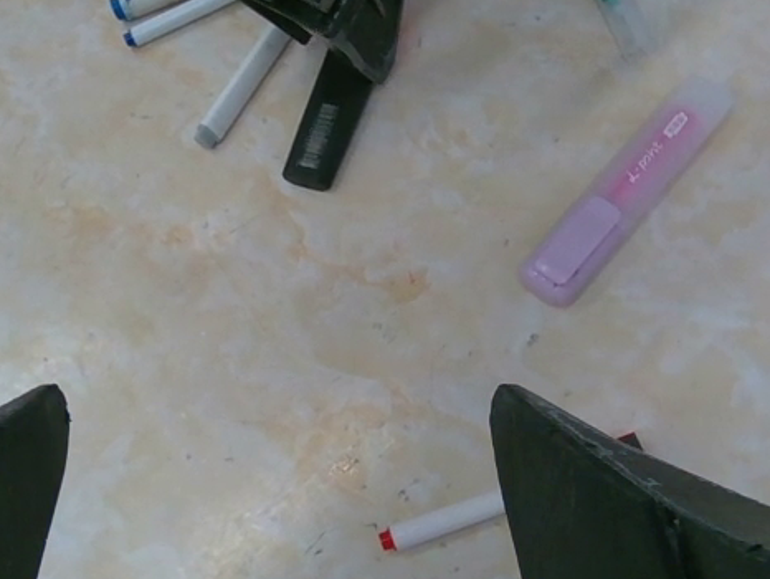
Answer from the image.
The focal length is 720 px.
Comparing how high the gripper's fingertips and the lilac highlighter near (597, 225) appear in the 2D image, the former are lower.
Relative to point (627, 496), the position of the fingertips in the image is higher.
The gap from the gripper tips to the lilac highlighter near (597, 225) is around 7.6 in.
